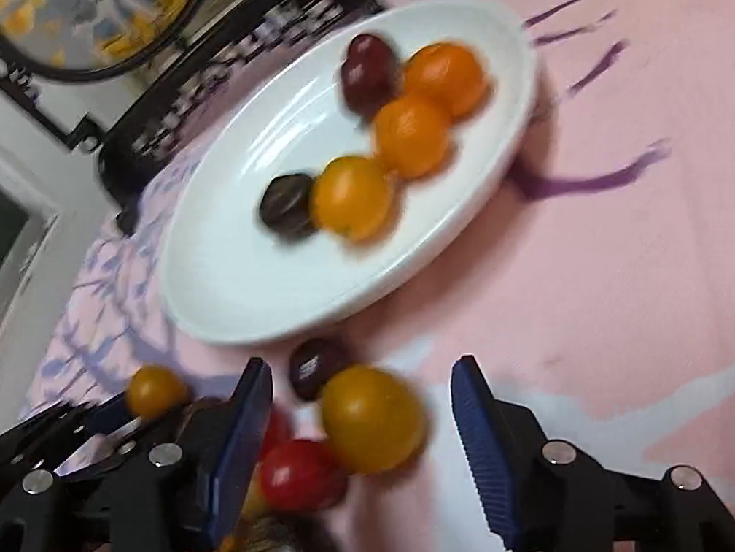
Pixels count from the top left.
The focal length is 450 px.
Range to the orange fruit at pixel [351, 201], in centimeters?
19.6 cm or so.
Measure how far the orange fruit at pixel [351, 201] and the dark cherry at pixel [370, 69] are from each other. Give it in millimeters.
It comes to 99 mm.
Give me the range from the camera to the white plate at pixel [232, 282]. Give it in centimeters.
Maybe 25.9 cm.
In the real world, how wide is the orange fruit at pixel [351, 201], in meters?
It measures about 0.037 m.
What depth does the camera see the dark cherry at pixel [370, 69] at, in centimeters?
The dark cherry at pixel [370, 69] sits about 24.7 cm away.
